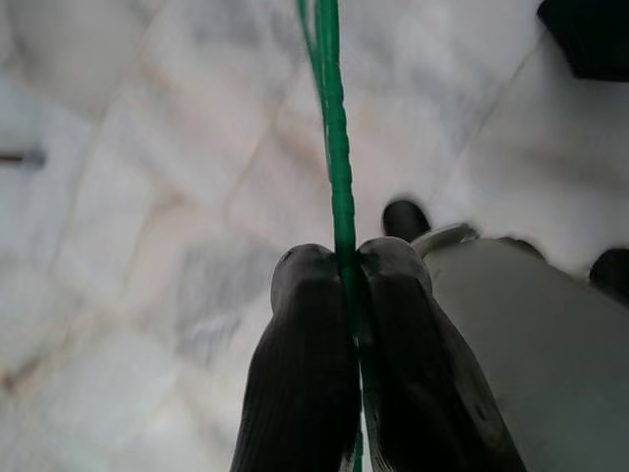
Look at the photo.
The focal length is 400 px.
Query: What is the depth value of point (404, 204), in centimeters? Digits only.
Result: 58.9
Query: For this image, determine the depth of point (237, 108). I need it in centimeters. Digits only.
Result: 62.1
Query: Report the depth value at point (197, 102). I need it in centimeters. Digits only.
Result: 63.0
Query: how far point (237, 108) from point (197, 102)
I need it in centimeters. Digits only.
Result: 6.8
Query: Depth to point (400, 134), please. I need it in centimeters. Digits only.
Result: 58.9
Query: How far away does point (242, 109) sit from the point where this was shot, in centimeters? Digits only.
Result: 62.0
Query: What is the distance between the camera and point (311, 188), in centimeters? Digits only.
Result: 61.3
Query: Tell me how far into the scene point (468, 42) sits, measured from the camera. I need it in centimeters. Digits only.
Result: 56.9
